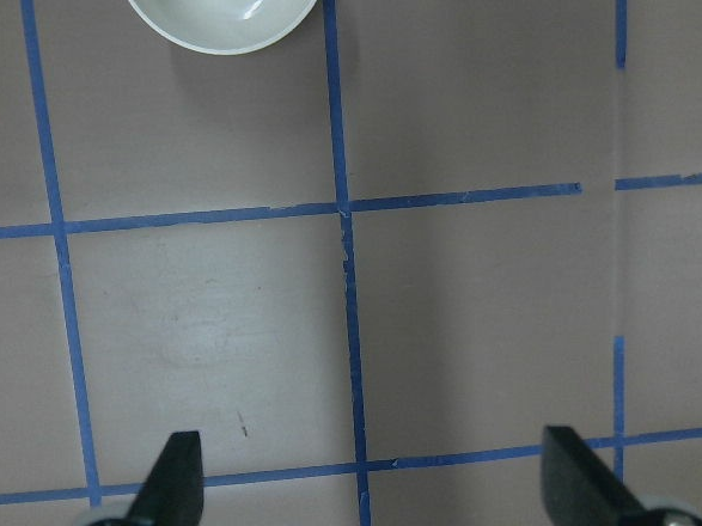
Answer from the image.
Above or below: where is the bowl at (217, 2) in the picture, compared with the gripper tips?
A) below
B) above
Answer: B)
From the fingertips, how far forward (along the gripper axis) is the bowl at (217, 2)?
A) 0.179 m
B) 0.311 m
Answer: B)
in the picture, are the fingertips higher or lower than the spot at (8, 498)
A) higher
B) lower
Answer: A)
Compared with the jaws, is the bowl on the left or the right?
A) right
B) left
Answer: B)
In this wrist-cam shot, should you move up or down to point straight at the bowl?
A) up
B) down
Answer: A)
